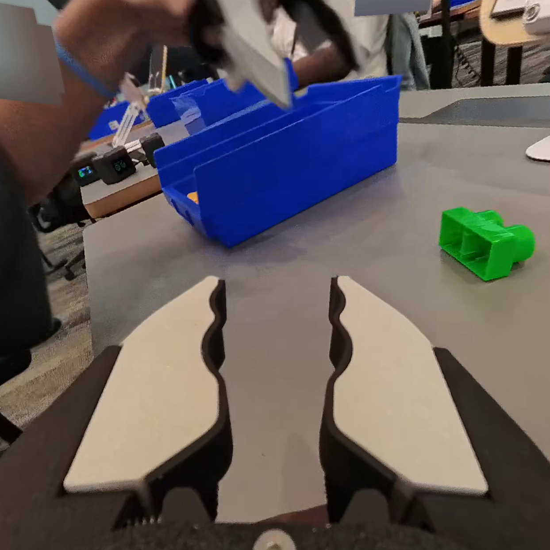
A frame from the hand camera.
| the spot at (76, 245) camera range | 312.1 cm |
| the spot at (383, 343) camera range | 9.2 cm |
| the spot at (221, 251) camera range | 43.7 cm |
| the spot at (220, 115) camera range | 96.0 cm |
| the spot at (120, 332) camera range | 35.0 cm |
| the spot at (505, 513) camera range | 5.4 cm |
